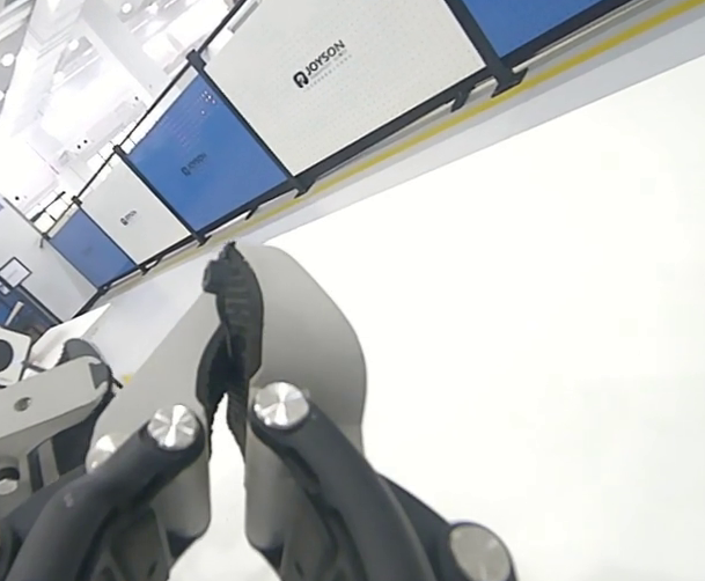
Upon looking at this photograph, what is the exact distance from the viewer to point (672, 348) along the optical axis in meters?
0.248

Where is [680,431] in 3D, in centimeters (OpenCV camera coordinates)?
(11.5, 5.1, 22.0)

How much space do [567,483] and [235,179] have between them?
327.8cm

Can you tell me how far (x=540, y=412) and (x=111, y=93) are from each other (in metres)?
8.109

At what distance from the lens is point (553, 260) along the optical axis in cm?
33.3

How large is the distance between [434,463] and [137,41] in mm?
8247

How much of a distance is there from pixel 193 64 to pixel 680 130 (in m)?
2.960

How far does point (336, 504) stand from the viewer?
0.268 feet

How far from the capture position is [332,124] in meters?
2.831

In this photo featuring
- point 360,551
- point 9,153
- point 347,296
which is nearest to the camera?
point 360,551

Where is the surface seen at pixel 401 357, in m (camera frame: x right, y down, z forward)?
(0.029, 0.042, 0.351)

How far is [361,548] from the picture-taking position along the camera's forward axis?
0.078m

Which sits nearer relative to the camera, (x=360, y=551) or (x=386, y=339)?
(x=360, y=551)

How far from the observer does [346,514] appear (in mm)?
80

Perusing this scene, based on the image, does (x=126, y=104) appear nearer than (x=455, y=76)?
No

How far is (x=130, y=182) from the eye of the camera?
3665 mm

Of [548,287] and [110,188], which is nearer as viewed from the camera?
[548,287]

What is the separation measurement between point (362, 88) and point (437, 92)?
352 mm

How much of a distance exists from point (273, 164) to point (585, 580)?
3084mm

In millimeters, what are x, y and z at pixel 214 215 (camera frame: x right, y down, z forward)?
(-972, -535, 3598)

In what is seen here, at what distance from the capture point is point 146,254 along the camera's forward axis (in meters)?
4.218

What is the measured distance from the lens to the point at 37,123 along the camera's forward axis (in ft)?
21.063

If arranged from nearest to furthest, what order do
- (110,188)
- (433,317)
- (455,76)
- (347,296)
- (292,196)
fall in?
(433,317)
(347,296)
(455,76)
(292,196)
(110,188)
